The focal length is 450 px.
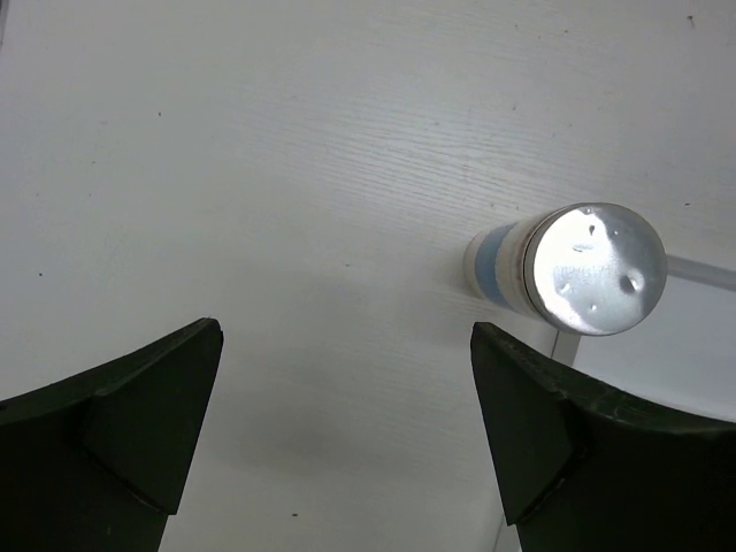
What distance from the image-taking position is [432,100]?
0.335 metres

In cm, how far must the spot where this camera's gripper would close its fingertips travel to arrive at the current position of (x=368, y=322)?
19.5

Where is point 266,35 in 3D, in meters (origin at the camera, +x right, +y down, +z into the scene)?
(-0.070, -0.185, 0.338)

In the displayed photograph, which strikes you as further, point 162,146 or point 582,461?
point 162,146

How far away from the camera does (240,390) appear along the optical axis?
0.350 m

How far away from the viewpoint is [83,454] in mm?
79

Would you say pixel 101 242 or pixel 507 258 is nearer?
pixel 507 258

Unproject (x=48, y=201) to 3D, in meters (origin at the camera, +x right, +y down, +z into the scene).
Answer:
(-0.244, -0.062, 0.351)

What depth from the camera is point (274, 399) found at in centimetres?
34.9

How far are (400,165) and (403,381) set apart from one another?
16.3 centimetres

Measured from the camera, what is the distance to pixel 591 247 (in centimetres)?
18.8

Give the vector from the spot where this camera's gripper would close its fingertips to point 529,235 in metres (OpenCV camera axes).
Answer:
(0.082, -0.037, 0.053)

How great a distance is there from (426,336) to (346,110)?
7.08 inches

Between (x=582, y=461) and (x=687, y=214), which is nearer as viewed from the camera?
(x=582, y=461)

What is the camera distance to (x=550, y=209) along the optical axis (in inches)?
13.17

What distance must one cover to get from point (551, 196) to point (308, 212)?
0.182 m

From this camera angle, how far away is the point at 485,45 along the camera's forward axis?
332 millimetres

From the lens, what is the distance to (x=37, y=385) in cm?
35.8

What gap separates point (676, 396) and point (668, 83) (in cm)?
23.0

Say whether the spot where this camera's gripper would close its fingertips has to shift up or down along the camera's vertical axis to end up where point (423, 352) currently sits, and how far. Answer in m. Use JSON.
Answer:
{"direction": "down", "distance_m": 0.038}

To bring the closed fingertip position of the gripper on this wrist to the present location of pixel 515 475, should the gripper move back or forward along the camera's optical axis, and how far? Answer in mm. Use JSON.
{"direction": "back", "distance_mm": 43}

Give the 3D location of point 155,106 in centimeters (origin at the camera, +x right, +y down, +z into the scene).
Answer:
(-15.6, -13.4, 34.4)

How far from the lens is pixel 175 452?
0.117 metres

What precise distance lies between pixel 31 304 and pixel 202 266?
0.472 ft

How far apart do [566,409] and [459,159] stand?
283mm

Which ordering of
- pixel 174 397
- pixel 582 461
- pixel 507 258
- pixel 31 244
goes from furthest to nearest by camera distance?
1. pixel 31 244
2. pixel 507 258
3. pixel 174 397
4. pixel 582 461

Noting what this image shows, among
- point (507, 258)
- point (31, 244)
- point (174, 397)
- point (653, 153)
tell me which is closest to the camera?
point (174, 397)
